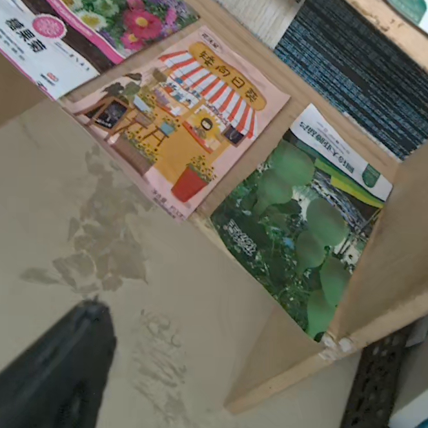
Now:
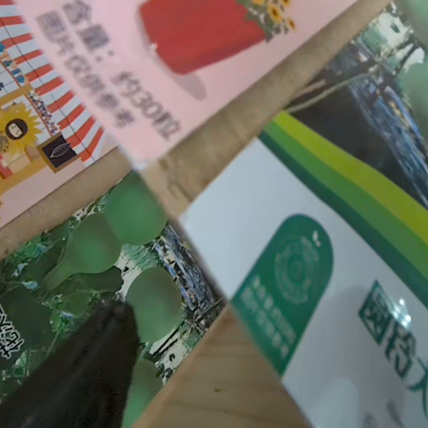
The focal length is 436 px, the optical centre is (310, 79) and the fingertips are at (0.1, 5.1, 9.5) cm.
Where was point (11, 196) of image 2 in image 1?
[218, 163]
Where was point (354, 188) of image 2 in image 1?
out of view
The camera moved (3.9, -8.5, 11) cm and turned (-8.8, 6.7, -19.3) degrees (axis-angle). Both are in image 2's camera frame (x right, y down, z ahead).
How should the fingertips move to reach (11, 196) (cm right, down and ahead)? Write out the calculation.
In image 1: (218, 163)
Lens distortion: small
Without the rotation = (218, 163) rotated by (8.8, -6.7, 19.3) degrees = (153, 54)
Disparity in x = 153 - 11 = 142 px
Pixels from centre = 153 - 310 = -157 px
Depth = (focal length * move right - pixels from centre * move ahead) / disparity = (436 * 3.9 - (-157) * 11) / 142 = (1700.4 - (-1727)) / 142 = 3427.4 / 142 = 24.1 cm
Right of the camera: about -16.5 cm
Down from the camera: about 6.1 cm
From the fingertips = (right, down, depth) - fingertips = (-16.5, 6.1, 24.1) - (0.1, 5.1, 9.5) = (-16.6, 1.0, 14.6) cm
Would the fingertips close on that exact spot? no
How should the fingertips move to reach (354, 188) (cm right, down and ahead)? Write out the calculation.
In image 1: out of view, so can't triangulate
Depth by eye: about 10.5 cm
Right of the camera: about 1.0 cm
Down from the camera: about 2.4 cm
From the fingertips = (right, down, depth) - fingertips = (1.0, 2.4, 10.5) - (0.1, 5.1, 9.5) = (0.9, -2.7, 1.0) cm
Would the fingertips close on that exact spot? no
